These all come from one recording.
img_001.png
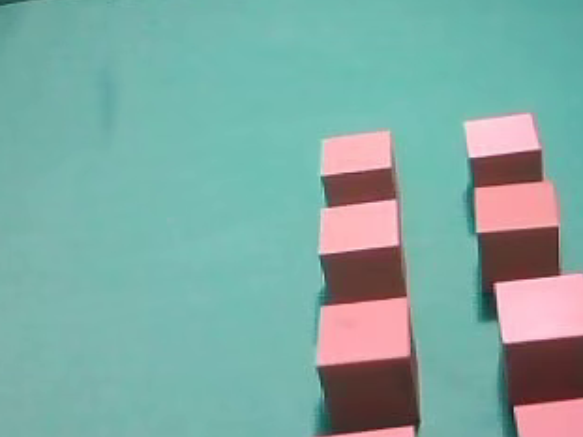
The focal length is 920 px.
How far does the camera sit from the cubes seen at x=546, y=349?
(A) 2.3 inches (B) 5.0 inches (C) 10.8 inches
C
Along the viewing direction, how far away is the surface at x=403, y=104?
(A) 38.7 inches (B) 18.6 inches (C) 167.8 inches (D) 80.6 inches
B
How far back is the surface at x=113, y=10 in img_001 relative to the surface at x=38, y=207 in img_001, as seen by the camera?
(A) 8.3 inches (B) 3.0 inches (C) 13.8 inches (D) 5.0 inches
A
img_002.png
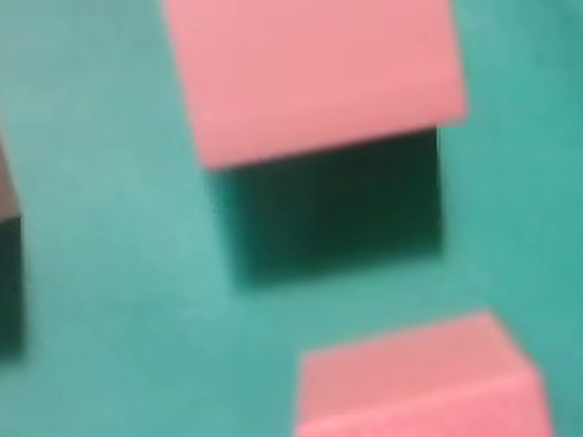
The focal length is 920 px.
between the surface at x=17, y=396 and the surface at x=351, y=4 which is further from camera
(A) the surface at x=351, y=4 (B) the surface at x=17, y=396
B
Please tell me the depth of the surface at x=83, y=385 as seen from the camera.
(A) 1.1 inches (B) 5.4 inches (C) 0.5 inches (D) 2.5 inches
B
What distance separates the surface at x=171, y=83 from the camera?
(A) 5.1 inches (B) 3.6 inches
A
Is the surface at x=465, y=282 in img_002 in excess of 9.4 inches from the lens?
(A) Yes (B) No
B
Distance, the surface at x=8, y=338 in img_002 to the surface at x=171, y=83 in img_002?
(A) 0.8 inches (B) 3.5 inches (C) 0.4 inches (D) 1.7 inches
D
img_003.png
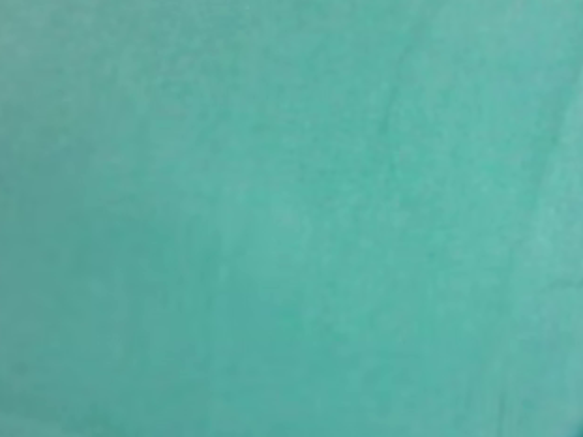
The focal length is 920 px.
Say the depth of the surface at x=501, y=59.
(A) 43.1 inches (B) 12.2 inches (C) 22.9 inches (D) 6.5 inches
D
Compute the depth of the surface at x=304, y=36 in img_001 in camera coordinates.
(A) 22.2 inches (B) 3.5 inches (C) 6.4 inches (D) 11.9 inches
A
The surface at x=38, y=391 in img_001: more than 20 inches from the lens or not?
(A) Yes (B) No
B
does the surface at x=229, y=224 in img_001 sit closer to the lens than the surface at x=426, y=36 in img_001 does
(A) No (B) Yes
B
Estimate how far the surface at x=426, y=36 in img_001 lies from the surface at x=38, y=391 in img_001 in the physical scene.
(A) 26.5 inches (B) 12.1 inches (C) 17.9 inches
B
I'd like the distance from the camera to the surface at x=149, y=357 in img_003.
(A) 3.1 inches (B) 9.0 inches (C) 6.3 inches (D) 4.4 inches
C
